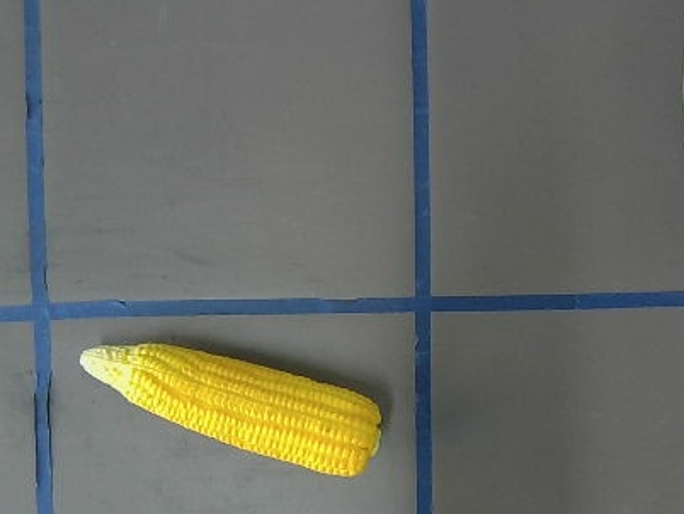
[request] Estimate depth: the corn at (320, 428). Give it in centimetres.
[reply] approx. 45.2 cm
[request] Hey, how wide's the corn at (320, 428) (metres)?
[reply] approx. 0.047 m
